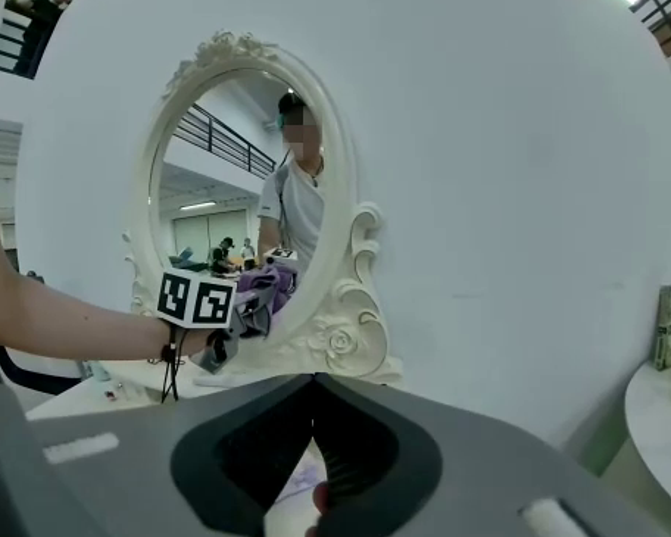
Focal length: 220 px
Find the distance between the point at (330, 152) and the camera. Reply in plain English.
Answer:
It's 34.4 cm away.
What's the 3D distance the point at (501, 108) to the point at (434, 122)? Reply in plain English.
Answer:
I'd say 15.0 cm.
Find the distance between the point at (141, 203) and the point at (333, 143). Reply in plain English.
Answer:
approx 48.3 cm
